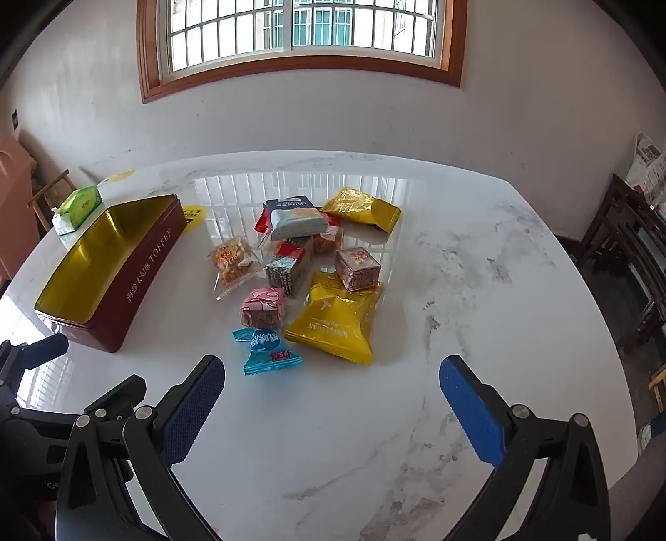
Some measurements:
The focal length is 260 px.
- To get to the yellow foil pack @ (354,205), what vertical direction in the photo does the blue twist-wrapped candy need to move in?
- up
- The yellow foil pack stays put while the blue twist-wrapped candy is moved to it. Is that move closer to the camera or farther from the camera?
- farther
